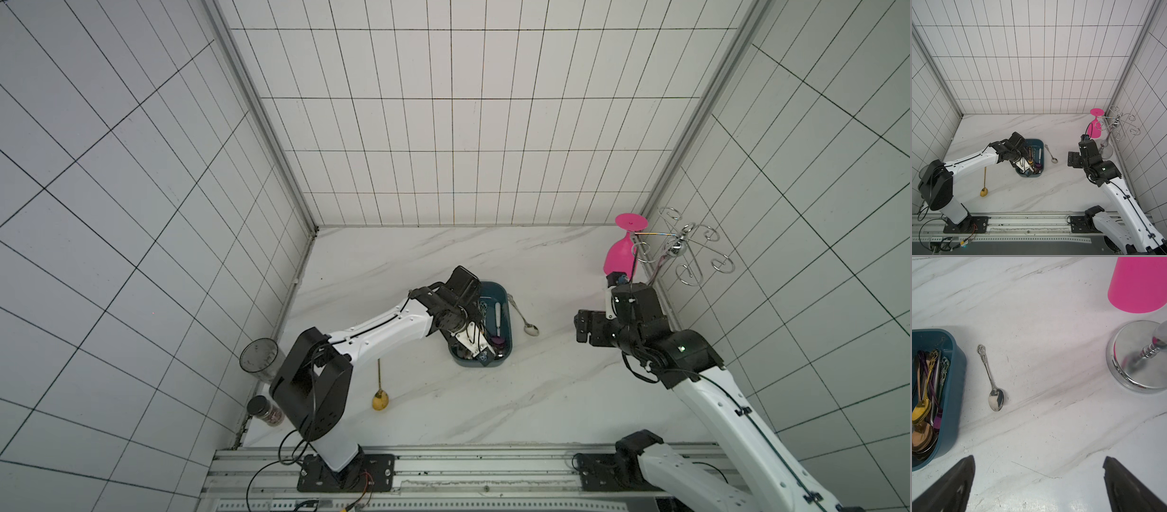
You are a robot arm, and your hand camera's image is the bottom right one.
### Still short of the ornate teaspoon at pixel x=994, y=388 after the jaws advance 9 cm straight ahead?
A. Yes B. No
A

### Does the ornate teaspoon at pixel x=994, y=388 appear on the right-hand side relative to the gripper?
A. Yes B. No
B

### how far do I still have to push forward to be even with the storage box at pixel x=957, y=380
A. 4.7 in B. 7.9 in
B

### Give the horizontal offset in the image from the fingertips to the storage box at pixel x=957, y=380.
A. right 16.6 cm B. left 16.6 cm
B

